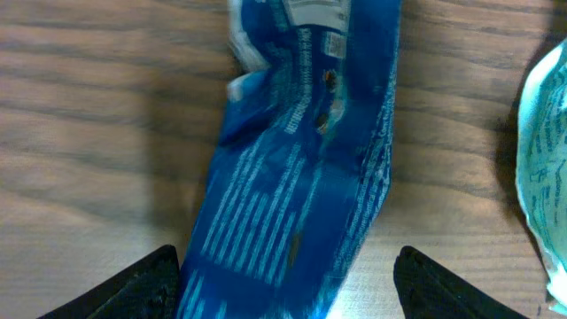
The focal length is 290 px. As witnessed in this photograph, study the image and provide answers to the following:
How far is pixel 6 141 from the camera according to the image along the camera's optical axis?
97 millimetres

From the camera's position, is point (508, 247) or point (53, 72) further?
point (508, 247)

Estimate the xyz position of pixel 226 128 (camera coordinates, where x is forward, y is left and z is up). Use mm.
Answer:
(100, 21, 11)

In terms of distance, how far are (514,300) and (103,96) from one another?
0.181 m

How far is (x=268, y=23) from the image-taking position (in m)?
0.093

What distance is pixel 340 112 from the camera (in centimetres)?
9.1

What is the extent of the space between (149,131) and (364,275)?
0.321 ft

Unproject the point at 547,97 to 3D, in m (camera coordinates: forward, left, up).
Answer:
(0.102, -0.093, 0.022)

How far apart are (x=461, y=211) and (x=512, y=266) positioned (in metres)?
0.035

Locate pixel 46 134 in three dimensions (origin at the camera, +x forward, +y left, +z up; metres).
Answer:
(0.097, 0.082, 0.009)

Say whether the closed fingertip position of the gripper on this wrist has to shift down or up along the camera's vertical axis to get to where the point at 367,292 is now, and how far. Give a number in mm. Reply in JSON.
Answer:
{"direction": "down", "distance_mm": 20}

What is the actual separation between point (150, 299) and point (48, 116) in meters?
0.071

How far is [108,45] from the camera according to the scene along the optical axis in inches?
3.73

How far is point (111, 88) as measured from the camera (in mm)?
97

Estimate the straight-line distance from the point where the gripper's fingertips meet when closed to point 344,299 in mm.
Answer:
39

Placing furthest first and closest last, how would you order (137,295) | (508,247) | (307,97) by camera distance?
1. (508,247)
2. (307,97)
3. (137,295)

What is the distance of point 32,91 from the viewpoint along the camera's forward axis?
0.095 m

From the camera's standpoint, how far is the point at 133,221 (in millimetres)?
104

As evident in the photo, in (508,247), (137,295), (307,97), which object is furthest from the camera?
(508,247)

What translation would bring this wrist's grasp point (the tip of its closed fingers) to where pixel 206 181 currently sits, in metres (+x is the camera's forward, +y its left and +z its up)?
(0.007, 0.027, 0.026)

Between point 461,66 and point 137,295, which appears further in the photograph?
point 461,66

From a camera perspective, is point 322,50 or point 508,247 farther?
point 508,247

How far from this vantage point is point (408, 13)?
0.100 metres

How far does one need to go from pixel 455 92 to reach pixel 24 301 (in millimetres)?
177

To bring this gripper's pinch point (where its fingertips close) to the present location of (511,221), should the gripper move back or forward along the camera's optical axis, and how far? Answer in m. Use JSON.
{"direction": "forward", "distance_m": 0.020}

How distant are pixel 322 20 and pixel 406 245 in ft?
0.290

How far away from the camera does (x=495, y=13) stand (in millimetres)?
102
